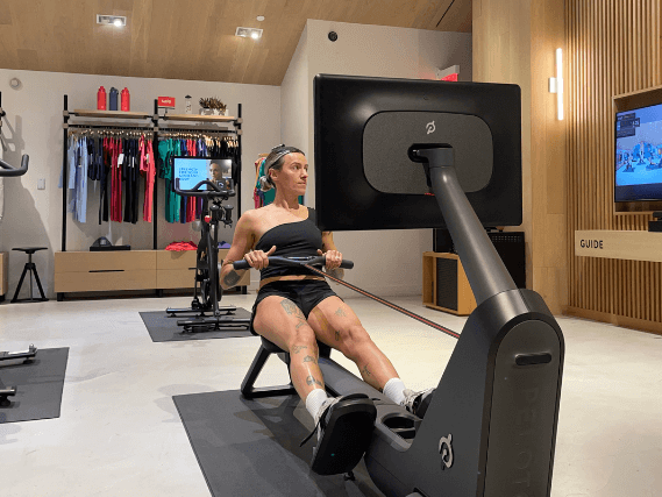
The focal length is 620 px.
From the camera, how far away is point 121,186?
281 inches

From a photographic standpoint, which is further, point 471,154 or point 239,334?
point 239,334

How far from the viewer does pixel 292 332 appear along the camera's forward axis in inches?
85.5

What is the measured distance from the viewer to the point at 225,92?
777 cm

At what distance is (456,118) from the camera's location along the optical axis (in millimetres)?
1388

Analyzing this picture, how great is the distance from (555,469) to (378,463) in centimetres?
73

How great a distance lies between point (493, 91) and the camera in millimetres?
1425

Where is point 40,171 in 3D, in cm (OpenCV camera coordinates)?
(-338, -89, 714)

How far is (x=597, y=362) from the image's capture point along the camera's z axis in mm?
3608

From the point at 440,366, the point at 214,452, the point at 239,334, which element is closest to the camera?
the point at 214,452

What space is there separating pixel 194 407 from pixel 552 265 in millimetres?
3816

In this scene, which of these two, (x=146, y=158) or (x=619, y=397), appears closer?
(x=619, y=397)

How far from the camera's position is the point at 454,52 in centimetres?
727

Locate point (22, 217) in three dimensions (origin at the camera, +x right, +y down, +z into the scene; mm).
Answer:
(-3549, -362, 7070)

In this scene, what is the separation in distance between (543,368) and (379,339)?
10.8ft

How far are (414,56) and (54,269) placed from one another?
4752 mm

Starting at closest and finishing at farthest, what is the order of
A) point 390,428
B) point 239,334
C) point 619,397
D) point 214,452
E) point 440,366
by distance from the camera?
point 390,428, point 214,452, point 619,397, point 440,366, point 239,334

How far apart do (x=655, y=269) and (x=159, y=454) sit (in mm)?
3886

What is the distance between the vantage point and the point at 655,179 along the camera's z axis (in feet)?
14.5

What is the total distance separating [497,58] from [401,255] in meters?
2.40

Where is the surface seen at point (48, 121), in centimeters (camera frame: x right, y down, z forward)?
(-328, -147, 714)

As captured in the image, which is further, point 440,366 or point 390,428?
point 440,366

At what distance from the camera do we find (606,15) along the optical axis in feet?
16.5
